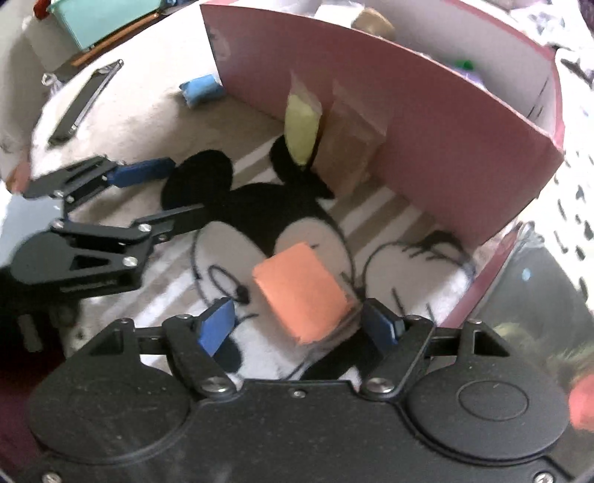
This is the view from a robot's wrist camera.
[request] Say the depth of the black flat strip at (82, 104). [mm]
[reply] 275
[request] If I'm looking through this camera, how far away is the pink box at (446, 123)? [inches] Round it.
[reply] 5
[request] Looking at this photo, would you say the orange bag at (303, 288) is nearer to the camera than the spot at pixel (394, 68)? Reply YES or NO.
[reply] NO
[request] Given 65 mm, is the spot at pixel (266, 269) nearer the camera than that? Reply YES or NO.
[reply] NO
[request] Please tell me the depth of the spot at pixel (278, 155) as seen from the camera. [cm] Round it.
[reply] 21
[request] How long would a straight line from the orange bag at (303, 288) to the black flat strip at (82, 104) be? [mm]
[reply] 411
